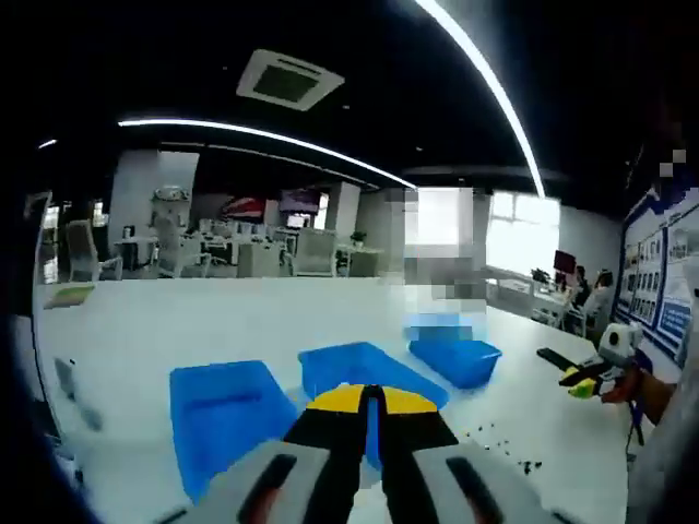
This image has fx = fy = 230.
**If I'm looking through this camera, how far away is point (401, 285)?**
120.6 cm

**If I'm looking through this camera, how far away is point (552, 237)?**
331.6 cm

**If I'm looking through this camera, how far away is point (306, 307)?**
64.0 cm

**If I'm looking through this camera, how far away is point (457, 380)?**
34.9 cm

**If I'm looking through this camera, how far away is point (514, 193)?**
383.3 cm

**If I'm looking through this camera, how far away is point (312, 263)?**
246.8 cm

